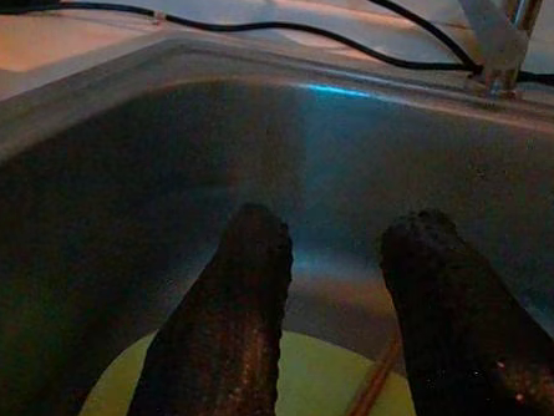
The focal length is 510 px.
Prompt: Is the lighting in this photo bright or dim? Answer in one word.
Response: Dim

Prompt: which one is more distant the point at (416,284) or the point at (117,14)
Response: the point at (117,14)

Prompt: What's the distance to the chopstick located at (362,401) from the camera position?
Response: approx. 30.8 centimeters

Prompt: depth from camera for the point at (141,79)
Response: approx. 32.5 centimeters

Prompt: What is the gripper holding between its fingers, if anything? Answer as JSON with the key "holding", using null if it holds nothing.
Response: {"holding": null}

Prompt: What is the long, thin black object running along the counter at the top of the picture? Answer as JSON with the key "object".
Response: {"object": "cable"}

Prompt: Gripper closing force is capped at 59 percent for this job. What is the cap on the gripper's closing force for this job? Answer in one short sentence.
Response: The closing force is capped at 59 percent.

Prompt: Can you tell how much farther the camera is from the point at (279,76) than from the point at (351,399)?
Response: approx. 5.3 centimeters

